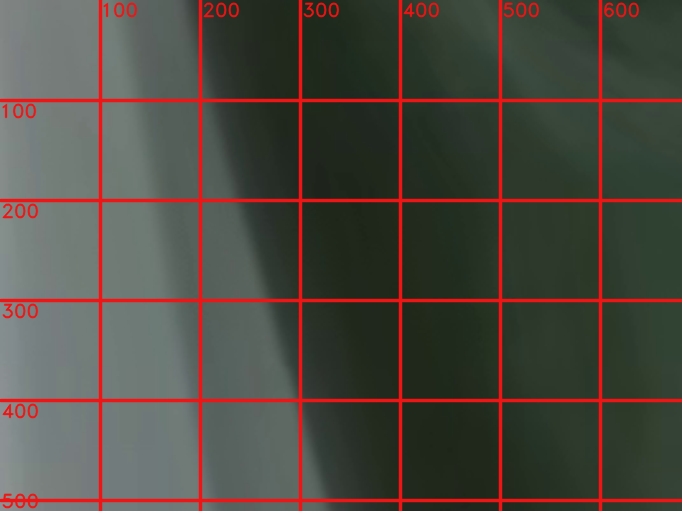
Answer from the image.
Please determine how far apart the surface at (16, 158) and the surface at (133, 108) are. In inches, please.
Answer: 0.9 inches
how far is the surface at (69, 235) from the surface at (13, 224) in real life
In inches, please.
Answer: 0.3 inches
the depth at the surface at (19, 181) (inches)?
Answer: 7.7 inches
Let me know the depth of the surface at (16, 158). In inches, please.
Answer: 7.7 inches
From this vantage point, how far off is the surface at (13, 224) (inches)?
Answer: 7.6 inches
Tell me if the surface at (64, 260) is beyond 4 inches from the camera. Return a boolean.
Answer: True
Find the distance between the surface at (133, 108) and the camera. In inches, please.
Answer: 8.4 inches
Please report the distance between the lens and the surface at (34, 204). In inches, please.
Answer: 7.7 inches
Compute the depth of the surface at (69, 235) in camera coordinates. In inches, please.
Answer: 7.8 inches
